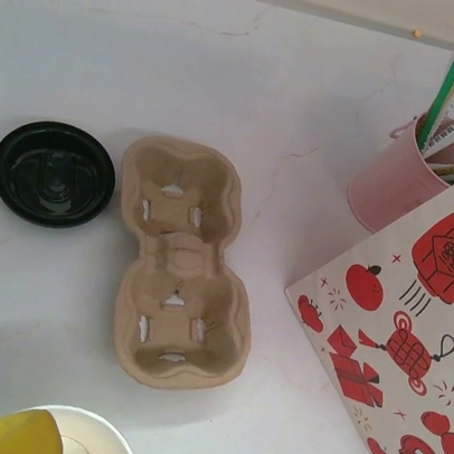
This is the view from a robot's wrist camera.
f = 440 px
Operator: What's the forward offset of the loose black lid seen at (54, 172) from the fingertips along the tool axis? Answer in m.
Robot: About 0.294 metres.
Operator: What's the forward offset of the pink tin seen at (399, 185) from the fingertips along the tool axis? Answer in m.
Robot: About 0.366 metres.
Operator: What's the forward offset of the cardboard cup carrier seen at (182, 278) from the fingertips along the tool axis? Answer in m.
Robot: About 0.245 metres.
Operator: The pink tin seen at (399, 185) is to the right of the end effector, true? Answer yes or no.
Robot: Yes.
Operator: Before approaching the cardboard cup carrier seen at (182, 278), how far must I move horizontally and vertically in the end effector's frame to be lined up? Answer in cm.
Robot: 7.4 centimetres left, then 8.9 centimetres down.
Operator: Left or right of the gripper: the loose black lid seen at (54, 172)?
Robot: Left.
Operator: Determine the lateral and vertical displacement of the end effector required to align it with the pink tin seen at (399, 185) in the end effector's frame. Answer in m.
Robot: 0.125 metres right, then 0.044 metres down.
